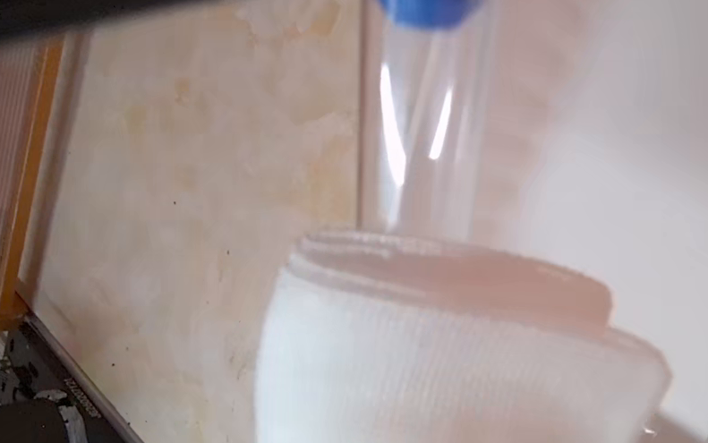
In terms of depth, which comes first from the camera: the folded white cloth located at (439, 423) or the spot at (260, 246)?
The folded white cloth located at (439, 423)
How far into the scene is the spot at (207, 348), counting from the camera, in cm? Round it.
36 centimeters
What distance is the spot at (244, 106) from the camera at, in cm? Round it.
34 centimeters
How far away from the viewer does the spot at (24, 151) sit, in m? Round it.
0.45 meters
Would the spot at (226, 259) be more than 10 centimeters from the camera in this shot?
Yes
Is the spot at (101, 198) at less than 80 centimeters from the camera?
Yes
